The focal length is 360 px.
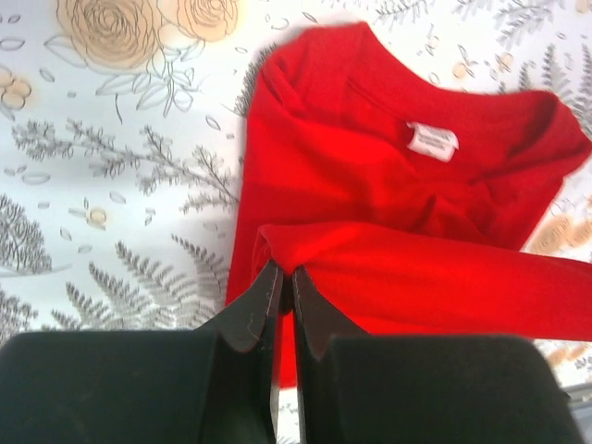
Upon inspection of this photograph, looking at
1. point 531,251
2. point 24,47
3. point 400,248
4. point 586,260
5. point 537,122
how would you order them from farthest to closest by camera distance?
point 586,260, point 531,251, point 537,122, point 400,248, point 24,47

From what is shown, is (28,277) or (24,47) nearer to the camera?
(24,47)

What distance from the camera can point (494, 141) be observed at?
0.239m

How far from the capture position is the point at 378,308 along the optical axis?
0.189 metres

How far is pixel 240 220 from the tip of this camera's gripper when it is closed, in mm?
67

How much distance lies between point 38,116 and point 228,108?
84 millimetres

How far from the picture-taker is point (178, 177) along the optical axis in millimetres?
190

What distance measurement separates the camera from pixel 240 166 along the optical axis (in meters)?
0.198

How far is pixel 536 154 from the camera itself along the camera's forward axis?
247 mm

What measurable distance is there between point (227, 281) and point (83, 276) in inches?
3.22

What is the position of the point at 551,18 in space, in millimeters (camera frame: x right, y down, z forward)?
(157, -123, 214)

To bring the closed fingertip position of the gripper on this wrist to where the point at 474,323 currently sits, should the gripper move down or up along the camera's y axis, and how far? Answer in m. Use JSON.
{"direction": "down", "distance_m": 0.035}

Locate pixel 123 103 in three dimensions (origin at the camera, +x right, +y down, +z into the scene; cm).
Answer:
(-7.6, -5.6, 16.6)

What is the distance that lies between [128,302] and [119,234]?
4.8 centimetres

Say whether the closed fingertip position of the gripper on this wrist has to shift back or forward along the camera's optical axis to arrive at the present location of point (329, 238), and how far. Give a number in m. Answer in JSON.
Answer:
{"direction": "forward", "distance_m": 0.026}

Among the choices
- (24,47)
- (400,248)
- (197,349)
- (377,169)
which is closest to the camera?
(197,349)

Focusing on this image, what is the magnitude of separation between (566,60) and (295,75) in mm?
188

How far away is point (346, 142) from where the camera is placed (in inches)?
7.77

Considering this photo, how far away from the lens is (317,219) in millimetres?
216

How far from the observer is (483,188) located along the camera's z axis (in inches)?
9.80

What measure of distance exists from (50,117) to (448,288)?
0.679 ft

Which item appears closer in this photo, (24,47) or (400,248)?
(24,47)

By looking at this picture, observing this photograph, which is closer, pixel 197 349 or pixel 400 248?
pixel 197 349

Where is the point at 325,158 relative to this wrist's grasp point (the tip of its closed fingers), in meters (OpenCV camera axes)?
(0.021, -0.054, 0.049)

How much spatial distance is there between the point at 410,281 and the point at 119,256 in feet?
0.518

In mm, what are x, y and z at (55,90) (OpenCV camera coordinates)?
(-101, -59, 155)

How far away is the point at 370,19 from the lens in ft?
0.597
